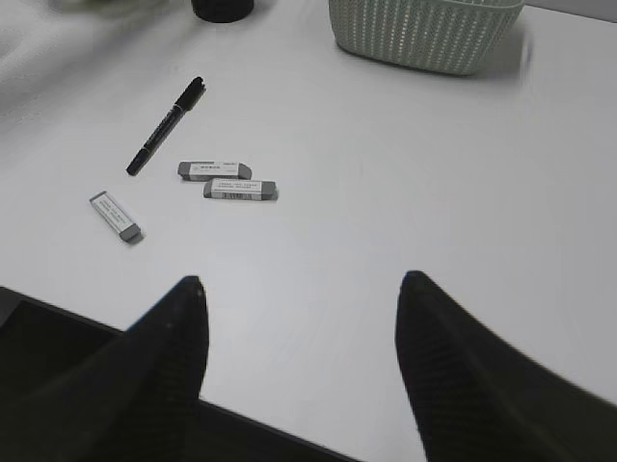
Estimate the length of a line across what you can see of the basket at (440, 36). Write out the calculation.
Physical size ≈ 16.9 cm
Opposite edges: (335, 37), (501, 37)
Apparent size = 501 - 335 = 166 px
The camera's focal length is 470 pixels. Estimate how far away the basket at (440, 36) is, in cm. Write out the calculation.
Distance = focal length · physical size / apparent size = 470 · 16.9 / 166 = 47.8 cm
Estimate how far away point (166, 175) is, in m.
0.429
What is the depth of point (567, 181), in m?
0.432
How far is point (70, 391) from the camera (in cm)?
7.1
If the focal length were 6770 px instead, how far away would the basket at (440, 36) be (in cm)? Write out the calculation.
Distance = focal length · physical size / apparent size = 6770 · 16.9 / 166 = 689.2 cm
